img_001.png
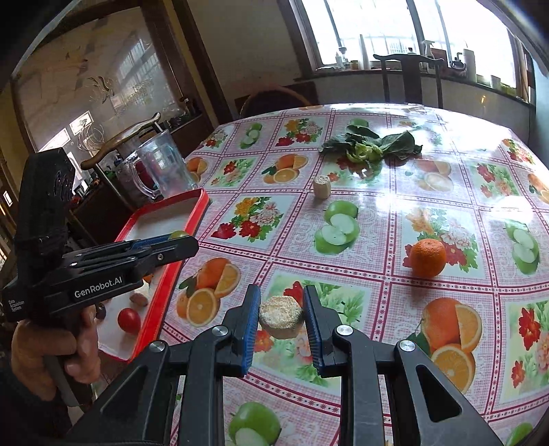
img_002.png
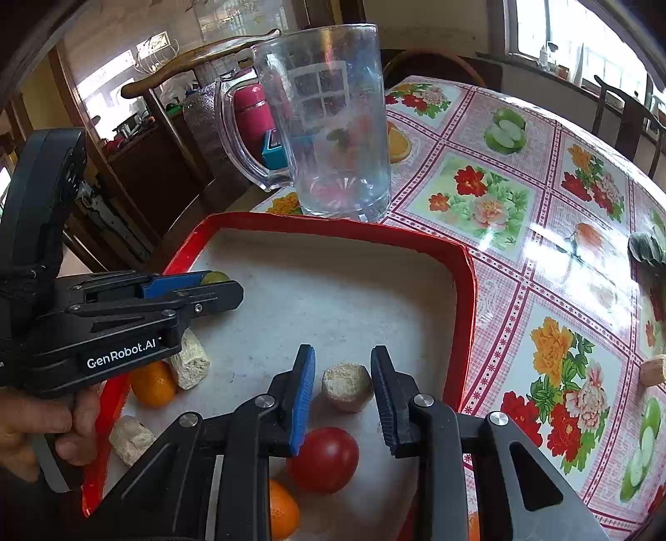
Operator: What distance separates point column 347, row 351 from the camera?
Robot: That's 5.6 inches.
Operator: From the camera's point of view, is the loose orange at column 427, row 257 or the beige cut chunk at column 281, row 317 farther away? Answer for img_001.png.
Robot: I'd go with the loose orange.
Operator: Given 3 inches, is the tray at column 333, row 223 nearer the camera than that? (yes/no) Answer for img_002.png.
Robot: no
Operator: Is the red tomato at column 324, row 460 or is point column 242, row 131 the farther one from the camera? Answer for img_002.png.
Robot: I think point column 242, row 131.
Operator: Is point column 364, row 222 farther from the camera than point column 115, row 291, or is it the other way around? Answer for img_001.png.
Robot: Looks like point column 364, row 222.
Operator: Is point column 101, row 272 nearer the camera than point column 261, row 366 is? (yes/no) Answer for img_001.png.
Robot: yes
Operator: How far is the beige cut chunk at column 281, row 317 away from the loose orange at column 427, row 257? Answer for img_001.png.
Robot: Just about 5.3 inches.
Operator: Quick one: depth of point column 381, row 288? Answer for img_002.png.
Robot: That's 6.2 inches.
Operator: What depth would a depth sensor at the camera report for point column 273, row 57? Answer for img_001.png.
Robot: The camera is 48.1 inches from point column 273, row 57.
